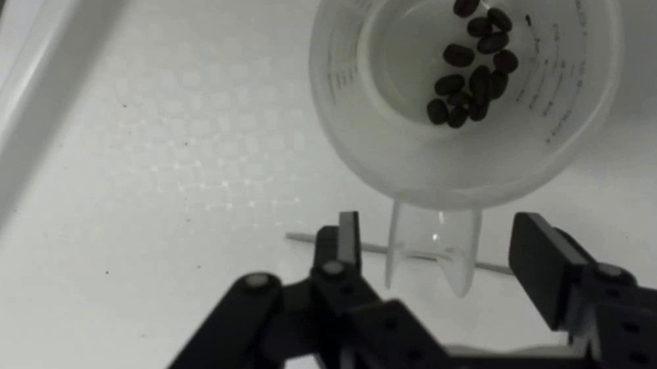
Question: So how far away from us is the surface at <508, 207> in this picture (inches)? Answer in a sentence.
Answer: Seen from the camera, the surface at <508, 207> lies at a depth of 8.8 in.

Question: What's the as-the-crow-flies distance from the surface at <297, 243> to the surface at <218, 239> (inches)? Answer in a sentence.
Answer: Between the surface at <297, 243> and the surface at <218, 239>, the distance is 1.7 in.

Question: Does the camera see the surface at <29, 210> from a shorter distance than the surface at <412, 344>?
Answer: No

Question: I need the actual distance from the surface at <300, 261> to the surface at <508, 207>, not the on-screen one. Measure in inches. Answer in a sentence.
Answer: In the real scene, the surface at <300, 261> and the surface at <508, 207> are separated by 4.2 in, point to point.

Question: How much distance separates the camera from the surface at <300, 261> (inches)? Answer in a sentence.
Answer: From where the picture was taken, the surface at <300, 261> is about 9.8 in away.

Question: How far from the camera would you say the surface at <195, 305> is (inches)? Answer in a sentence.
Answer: The range from the camera to the surface at <195, 305> is 10.5 in.

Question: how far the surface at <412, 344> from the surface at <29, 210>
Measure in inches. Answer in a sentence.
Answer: The distance of the surface at <412, 344> from the surface at <29, 210> is about 9.7 in.

